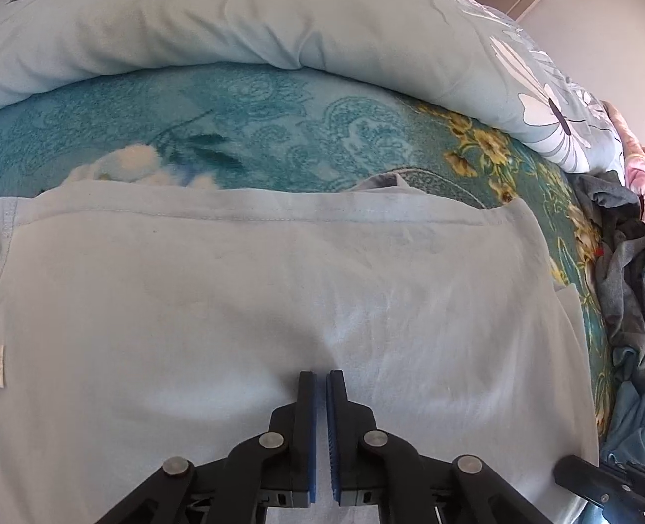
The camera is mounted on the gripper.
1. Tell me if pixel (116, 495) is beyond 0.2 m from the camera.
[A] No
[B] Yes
[A]
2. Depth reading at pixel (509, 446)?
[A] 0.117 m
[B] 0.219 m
[A]
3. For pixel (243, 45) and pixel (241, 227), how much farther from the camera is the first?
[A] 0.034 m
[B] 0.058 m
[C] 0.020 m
[A]
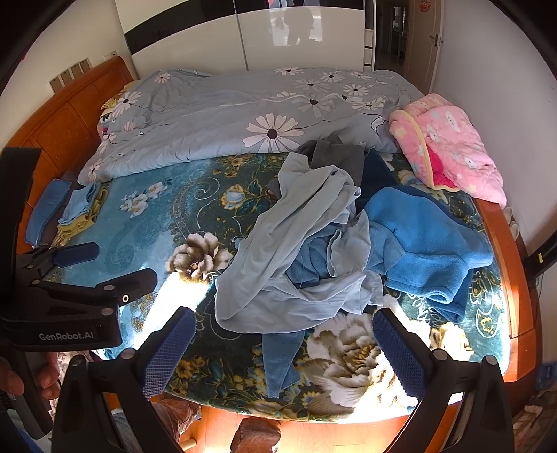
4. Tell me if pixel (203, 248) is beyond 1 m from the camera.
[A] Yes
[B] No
[B]
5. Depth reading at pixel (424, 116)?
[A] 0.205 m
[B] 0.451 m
[B]
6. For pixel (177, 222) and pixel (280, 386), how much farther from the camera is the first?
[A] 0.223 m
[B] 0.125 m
[A]
